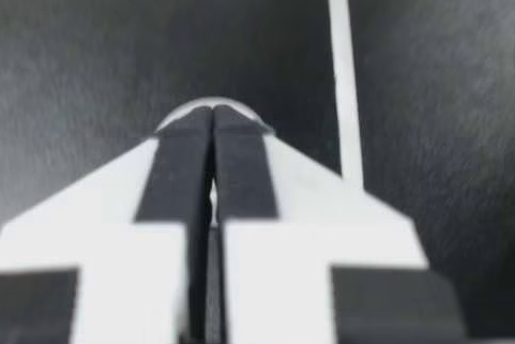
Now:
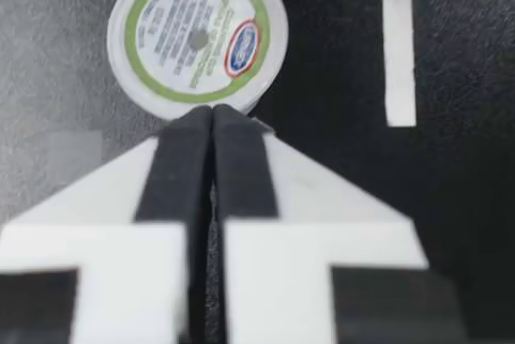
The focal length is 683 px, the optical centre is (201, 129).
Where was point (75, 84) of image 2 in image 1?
hidden
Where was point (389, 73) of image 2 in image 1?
[341, 174]
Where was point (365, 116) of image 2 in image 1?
hidden
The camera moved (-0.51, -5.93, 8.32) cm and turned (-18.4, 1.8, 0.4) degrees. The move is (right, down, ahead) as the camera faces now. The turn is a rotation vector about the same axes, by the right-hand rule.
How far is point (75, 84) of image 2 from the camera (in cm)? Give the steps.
Same point in image 1: hidden, so can't triangulate
Depth by eye ≈ 21.9 cm
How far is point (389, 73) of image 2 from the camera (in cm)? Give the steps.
Same point in image 1: (341, 174)
Lens distortion: small
Corrected for the turn = (341, 174) rotated by (18.4, -1.8, -0.4) degrees = (322, -50)
Shift in y = -50 - 73 = -123 px
Pixels from centre = -50 - 129 = -179 px
Depth = (focal length * move down - pixels from centre * move ahead) / shift = (683 * (-5.93) - (-179) * 8.32) / (-123) = (-4050.19 - (-1489.28)) / (-123) = -2560.91 / (-123) = 20.8 cm
